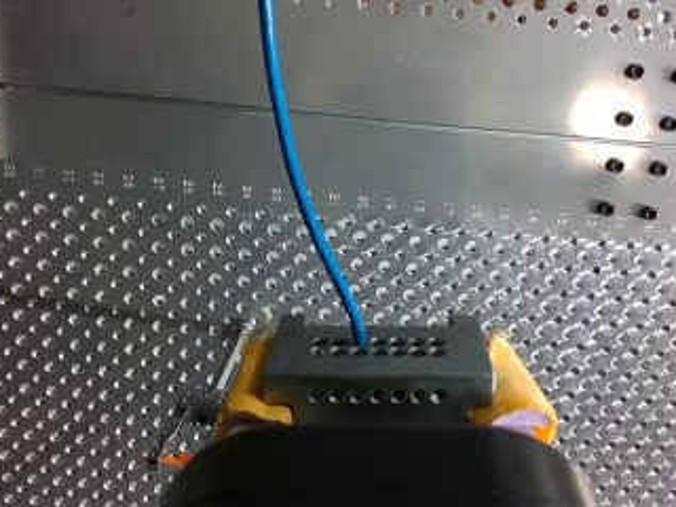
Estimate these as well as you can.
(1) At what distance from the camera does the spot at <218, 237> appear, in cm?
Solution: Approx. 45.0 centimeters
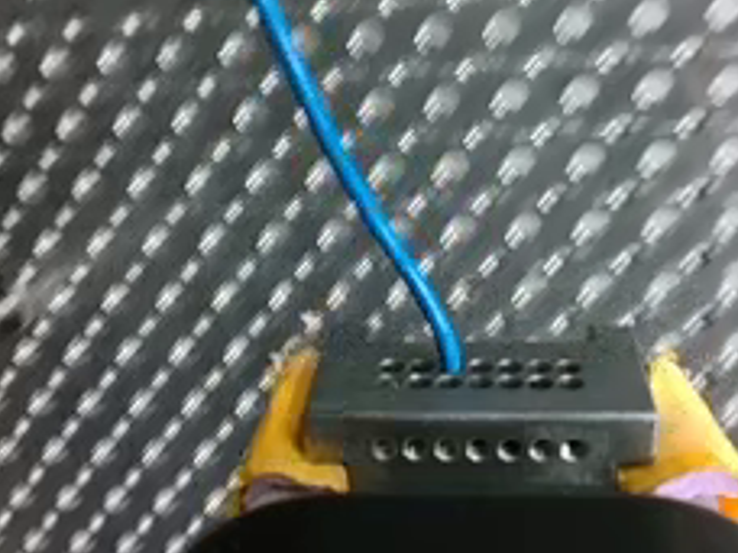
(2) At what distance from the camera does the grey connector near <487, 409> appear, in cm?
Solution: Approx. 11.8 centimeters
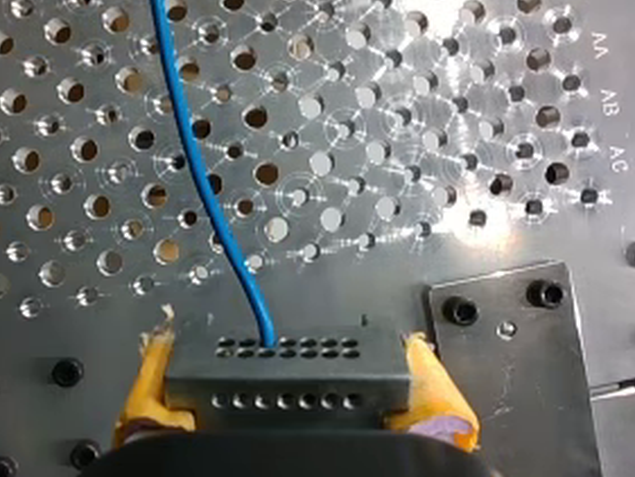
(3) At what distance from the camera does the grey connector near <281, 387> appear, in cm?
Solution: Approx. 11.5 centimeters
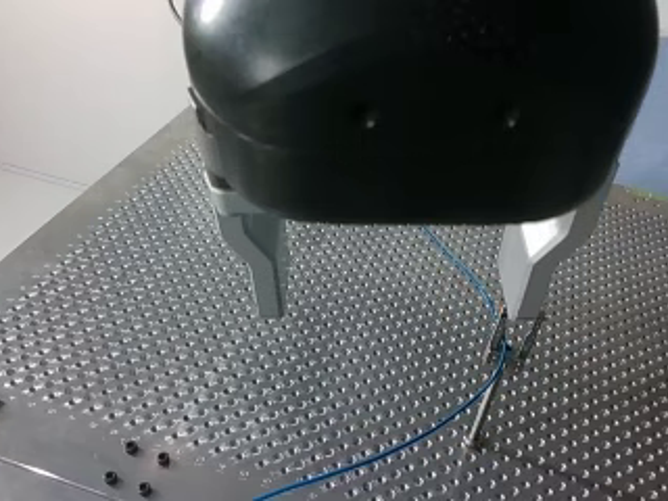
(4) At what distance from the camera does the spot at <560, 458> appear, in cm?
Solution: Approx. 56.7 centimeters
